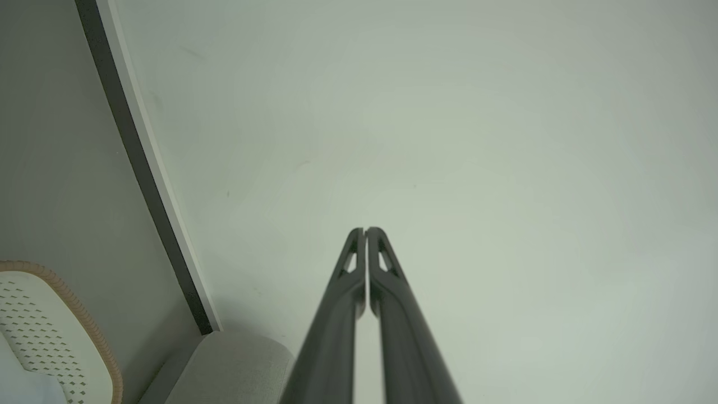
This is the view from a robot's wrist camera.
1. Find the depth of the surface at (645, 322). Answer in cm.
75.6 cm.
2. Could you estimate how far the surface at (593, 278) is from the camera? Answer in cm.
69.4 cm.
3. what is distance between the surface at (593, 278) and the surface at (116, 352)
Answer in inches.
44.5 in.
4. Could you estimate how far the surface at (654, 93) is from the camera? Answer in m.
0.486 m.
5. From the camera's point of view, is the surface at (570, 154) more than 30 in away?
No.
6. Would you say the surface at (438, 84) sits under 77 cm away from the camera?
Yes.
